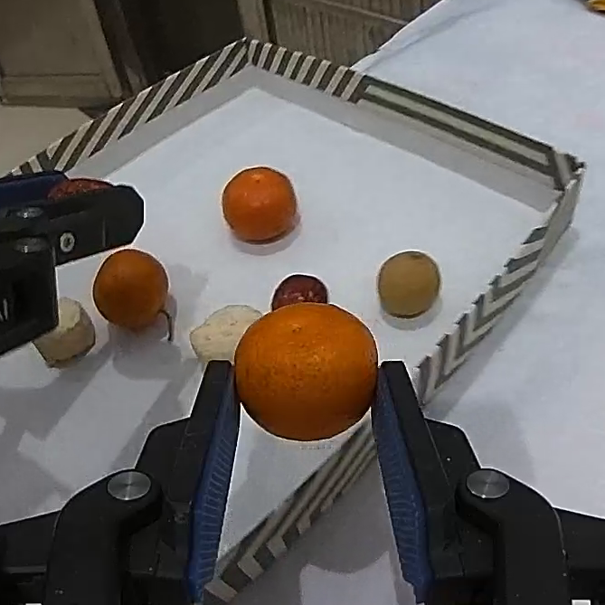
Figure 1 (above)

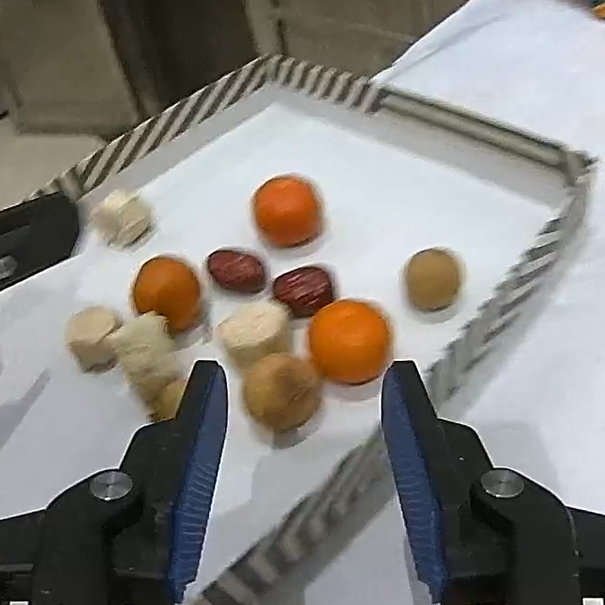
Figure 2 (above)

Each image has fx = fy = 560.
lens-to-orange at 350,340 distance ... 0.19m.
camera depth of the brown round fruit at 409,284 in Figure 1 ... 0.21m.
